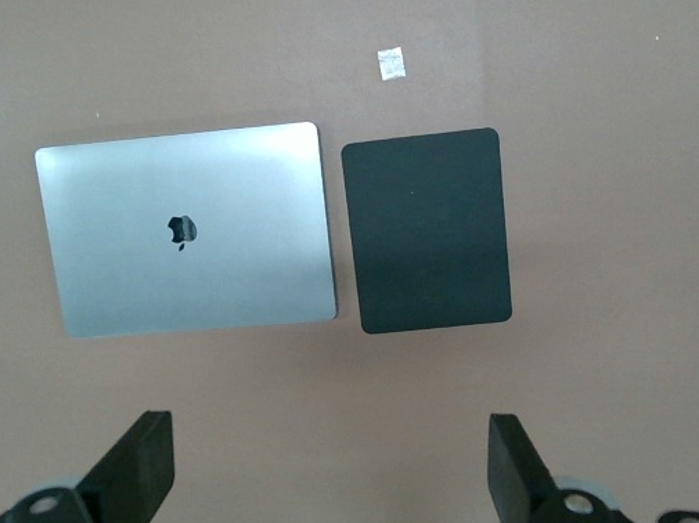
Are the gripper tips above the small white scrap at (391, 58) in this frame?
No.
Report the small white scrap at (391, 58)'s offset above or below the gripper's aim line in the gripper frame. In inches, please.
The TCP, moving up or down in the gripper frame to center on the small white scrap at (391, 58), needs to go 7.6 inches up.
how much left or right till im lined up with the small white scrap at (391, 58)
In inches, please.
To be in line with the small white scrap at (391, 58), the fingertips should slide 1.4 inches to the right.
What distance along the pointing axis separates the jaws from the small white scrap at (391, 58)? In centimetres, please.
The along-axis distance from the fingertips to the small white scrap at (391, 58) works out to 39.5 centimetres.
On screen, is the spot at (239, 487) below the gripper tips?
Yes.
